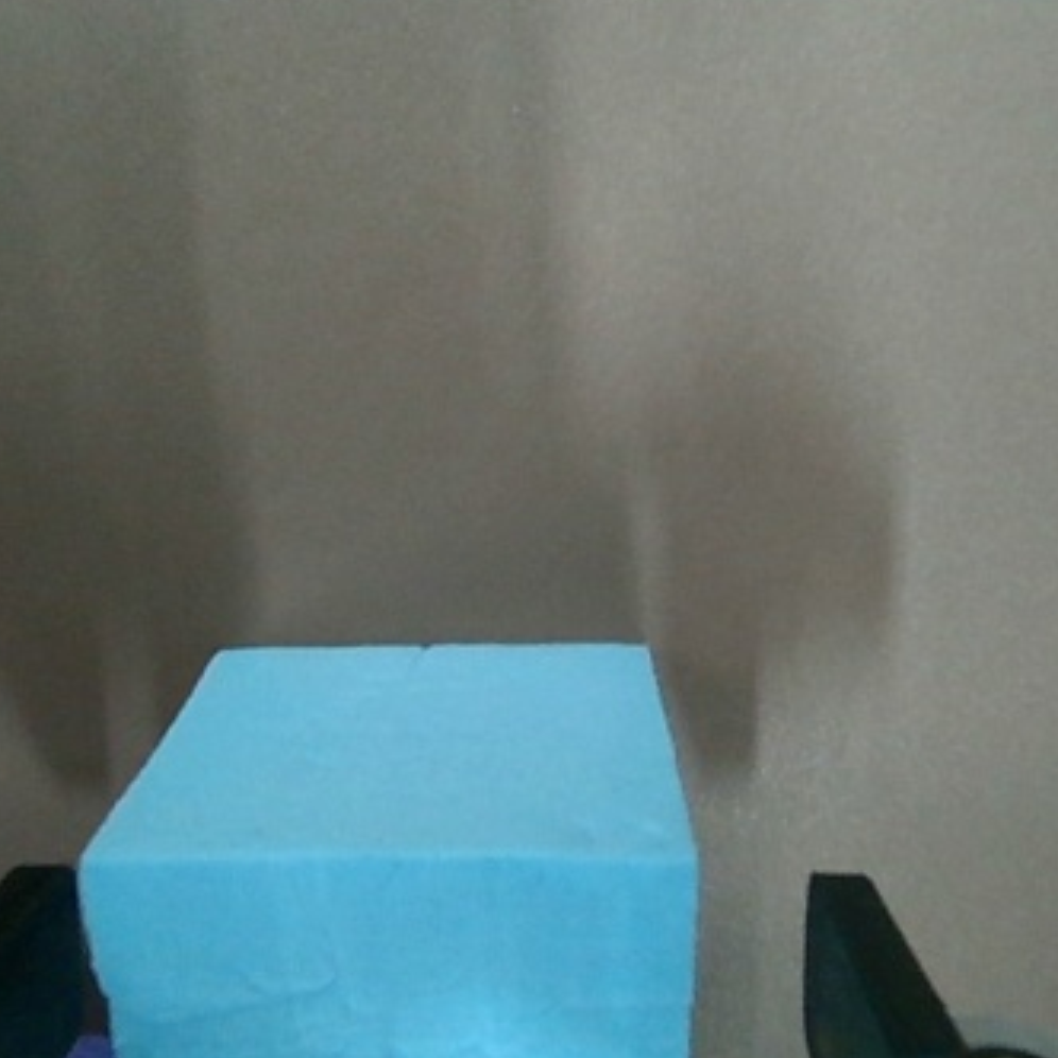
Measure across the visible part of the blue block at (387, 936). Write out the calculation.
Physical size ≈ 5.7 cm
Edge pixels: (90, 936), (693, 936)
Size in pixels = 693 − 90 = 603 px
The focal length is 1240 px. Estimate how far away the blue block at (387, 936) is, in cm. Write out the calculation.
Distance = focal length × physical size / size in pixels = 1240 × 5.7 / 603 = 11.7 cm
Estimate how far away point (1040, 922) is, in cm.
18.3
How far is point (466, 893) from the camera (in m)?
0.12
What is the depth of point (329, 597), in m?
0.17
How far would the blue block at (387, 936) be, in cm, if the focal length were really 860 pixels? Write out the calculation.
Distance = focal length × physical size / size in pixels = 860 × 5.7 / 603 = 8.1 cm
